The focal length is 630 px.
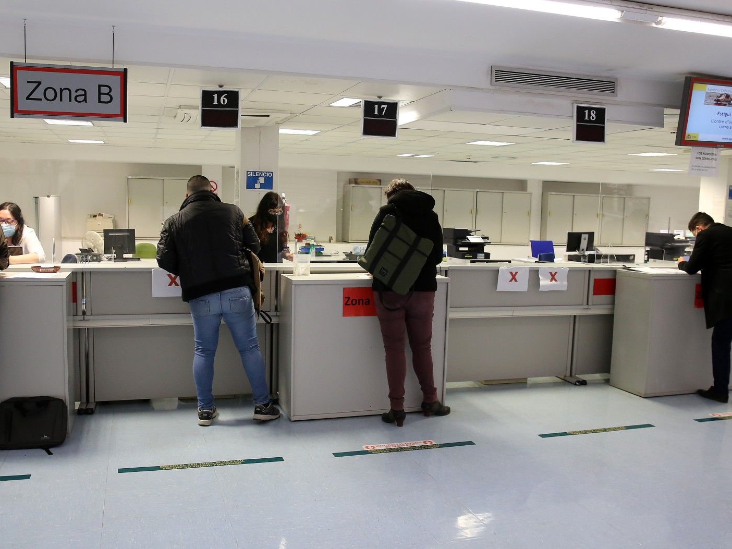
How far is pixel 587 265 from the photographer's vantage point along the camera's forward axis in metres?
5.25

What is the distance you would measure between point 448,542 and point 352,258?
219 inches

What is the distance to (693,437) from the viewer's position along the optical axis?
13.2 ft

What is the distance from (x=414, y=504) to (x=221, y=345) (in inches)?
78.5

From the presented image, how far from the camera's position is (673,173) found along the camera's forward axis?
13.5m

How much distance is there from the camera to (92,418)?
4014 mm

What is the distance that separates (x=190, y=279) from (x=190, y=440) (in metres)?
0.95

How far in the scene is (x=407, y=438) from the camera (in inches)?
151

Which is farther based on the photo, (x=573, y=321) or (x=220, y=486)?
(x=573, y=321)

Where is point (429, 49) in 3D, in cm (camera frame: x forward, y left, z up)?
(510, -52, 183)

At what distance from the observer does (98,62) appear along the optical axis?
463 cm

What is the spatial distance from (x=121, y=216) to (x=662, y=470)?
9863 millimetres

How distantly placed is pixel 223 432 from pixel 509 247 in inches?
345

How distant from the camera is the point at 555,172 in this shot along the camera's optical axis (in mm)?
12701

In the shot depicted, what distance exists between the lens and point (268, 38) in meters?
4.80

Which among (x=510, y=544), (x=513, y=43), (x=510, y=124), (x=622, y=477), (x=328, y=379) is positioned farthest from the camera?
(x=510, y=124)

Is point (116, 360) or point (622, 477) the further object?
point (116, 360)

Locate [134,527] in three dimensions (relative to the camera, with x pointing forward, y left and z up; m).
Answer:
(2.66, 0.98, -1.07)

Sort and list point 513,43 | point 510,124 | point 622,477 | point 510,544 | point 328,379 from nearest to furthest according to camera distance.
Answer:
point 510,544, point 622,477, point 328,379, point 513,43, point 510,124

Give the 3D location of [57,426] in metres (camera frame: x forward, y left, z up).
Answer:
(3.51, 1.74, -0.85)

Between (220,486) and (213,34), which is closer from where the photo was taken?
(220,486)

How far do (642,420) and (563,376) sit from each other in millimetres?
1060

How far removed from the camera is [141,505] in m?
2.86
